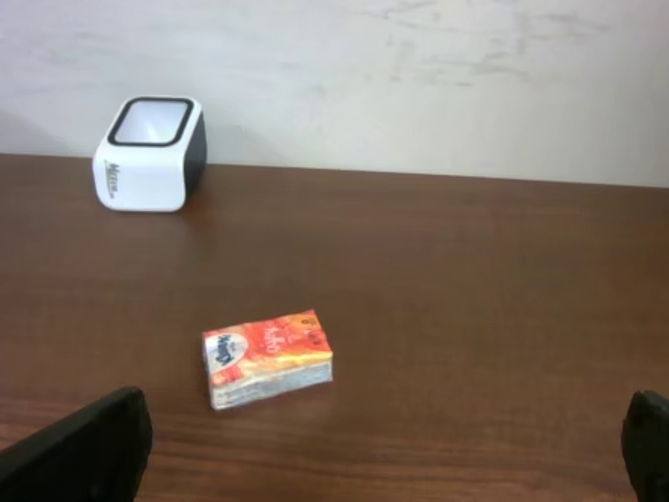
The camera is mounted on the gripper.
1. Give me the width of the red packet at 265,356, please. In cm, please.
4.8
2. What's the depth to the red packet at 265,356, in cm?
29.8
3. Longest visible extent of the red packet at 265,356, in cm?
7.2
